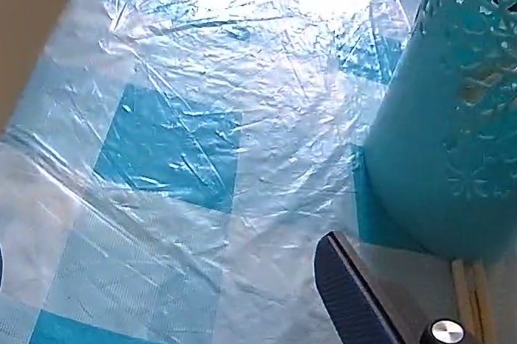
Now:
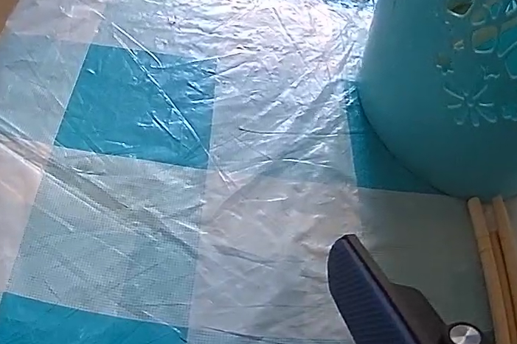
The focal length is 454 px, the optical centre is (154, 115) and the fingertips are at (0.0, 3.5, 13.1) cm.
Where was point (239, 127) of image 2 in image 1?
[260, 178]
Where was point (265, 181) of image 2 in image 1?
[281, 229]
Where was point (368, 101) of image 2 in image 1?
[373, 165]
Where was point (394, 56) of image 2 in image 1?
[404, 130]
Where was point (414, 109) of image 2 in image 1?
[416, 178]
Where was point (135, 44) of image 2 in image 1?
[168, 88]
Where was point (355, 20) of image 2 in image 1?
[365, 89]
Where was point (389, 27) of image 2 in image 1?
[402, 104]
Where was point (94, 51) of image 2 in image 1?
[131, 90]
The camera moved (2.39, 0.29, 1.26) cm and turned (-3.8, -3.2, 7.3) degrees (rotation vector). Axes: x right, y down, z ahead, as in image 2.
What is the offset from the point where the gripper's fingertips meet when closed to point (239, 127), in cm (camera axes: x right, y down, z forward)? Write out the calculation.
Same point in image 1: (260, 178)
Lens distortion: small
With the camera's turn undone = (260, 178) rotated by (3.8, 3.2, -7.3) degrees = (292, 133)
Parallax in x = 292 - 239 = 53 px
Pixels from centre = 292 - 154 = 138 px
Depth = (focal length * move right - pixels from centre * move ahead) / parallax = (454 * 2.39 - 138 * 1.26) / 53 = (1085.06 - 173.88) / 53 = 911.18 / 53 = 17.2 cm
Right of the camera = (x - centre x) * depth / focal length = (239 - 154) * 17.2 / 454 = 3.2 cm
Down from the camera = (y - centre y) * depth / focal length = (127 - 115) * 17.2 / 454 = 0.5 cm
From the fingertips = (right, down, depth) - fingertips = (3.2, 0.5, 17.2) - (0.0, 3.5, 13.1) = (3.2, -3.0, 4.1) cm
Is that point where the fingertips would close? no
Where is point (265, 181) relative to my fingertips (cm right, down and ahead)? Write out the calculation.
Same point in image 1: (281, 229)
Lens distortion: too large to triangulate
Depth by eye ~ 15.0 cm
Right of the camera = (x - centre x) * depth / focal length = (265 - 154) * 15.0 / 454 = 3.7 cm
Down from the camera = (y - centre y) * depth / focal length = (181 - 115) * 15.0 / 454 = 2.2 cm
From the fingertips = (right, down, depth) - fingertips = (3.7, 2.2, 15.0) - (0.0, 3.5, 13.1) = (3.7, -1.3, 1.9) cm
Is that point where the fingertips would close? no
